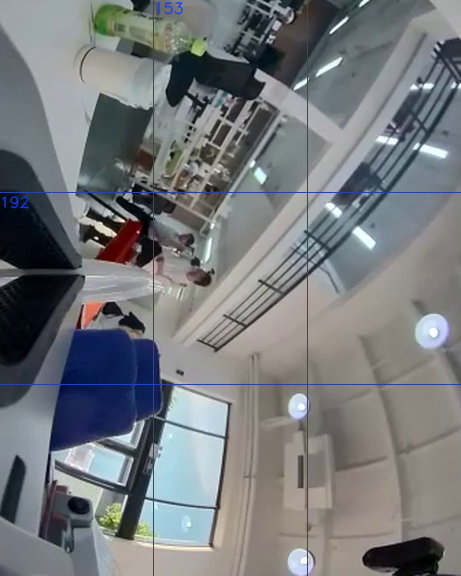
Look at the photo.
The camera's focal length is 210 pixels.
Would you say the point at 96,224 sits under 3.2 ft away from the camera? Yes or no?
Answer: No
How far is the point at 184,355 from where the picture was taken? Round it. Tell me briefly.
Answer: The camera is 17 ft from the point at 184,355.
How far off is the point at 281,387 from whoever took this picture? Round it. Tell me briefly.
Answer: It's roughly 20 ft from the lens.
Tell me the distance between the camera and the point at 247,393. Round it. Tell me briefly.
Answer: 17 ft, roughly.
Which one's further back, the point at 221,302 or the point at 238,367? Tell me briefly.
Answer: That's the point at 238,367.
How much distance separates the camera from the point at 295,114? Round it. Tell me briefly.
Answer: It's about 7 ft away.
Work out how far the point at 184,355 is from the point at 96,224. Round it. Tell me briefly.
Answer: Just about 13 ft.
